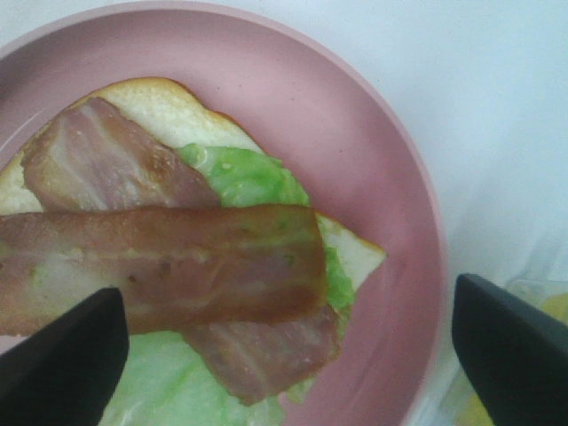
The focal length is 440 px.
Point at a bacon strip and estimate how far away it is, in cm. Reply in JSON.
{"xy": [186, 266], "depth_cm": 15.7}
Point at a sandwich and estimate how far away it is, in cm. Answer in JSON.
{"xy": [137, 170], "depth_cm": 15.6}
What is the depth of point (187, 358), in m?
0.163
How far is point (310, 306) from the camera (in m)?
0.172
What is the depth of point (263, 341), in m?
0.169
